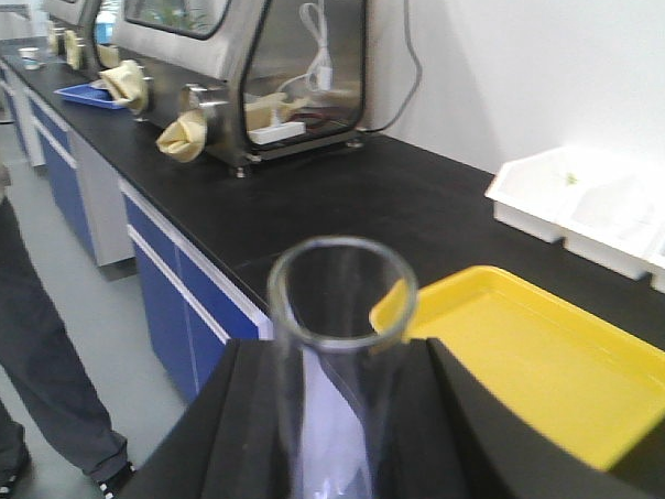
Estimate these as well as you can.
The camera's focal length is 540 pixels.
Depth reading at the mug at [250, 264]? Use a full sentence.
There isn't a mug in this view.
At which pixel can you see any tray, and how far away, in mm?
[529, 361], 726mm
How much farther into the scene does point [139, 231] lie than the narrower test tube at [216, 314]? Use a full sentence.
I can't find the narrower test tube in this picture.
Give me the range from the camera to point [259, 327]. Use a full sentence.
The picture puts point [259, 327] at a depth of 941mm.
